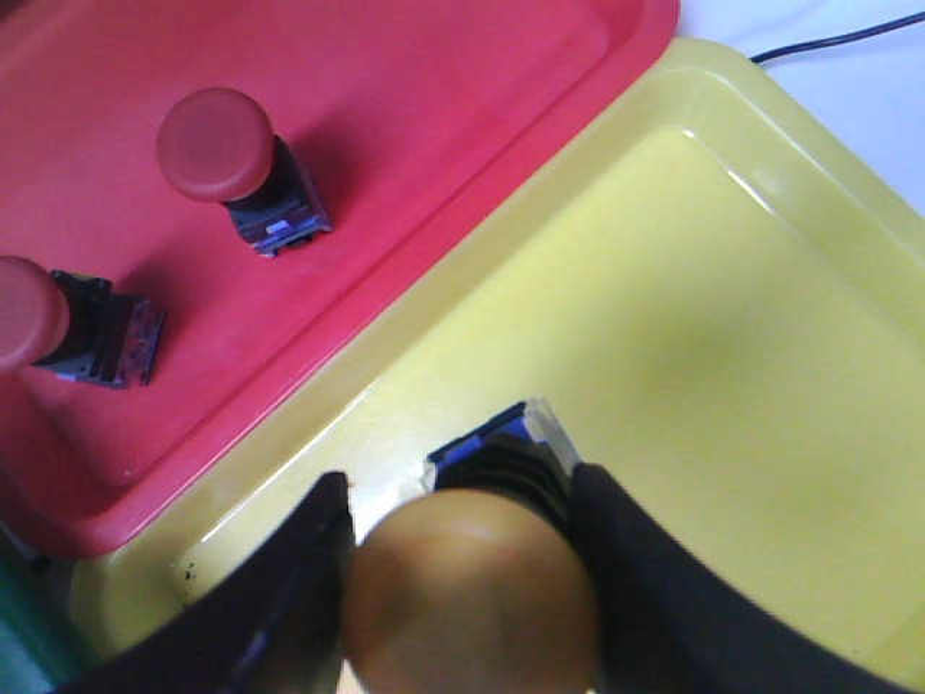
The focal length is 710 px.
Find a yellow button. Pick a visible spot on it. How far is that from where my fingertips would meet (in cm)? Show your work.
Where the fingertips would meet: at (476, 525), depth ≈ 11.7 cm
Yellow button: at (473, 586), depth ≈ 9.0 cm
Ahead = object depth − fingertip depth = 9.0 − 11.7 = -2.7 cm
Right of the fingertips ≈ -0.1 cm
Down from the fingertips ≈ 0.0 cm
Total distance = √(ahead² + right² + down²) = √((-2.7)² + (-0.1)² + 0.0²) = 2.7 cm
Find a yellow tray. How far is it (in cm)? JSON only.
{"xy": [753, 333], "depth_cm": 28.7}
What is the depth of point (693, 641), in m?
0.068
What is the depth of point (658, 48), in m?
0.279
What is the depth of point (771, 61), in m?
0.307
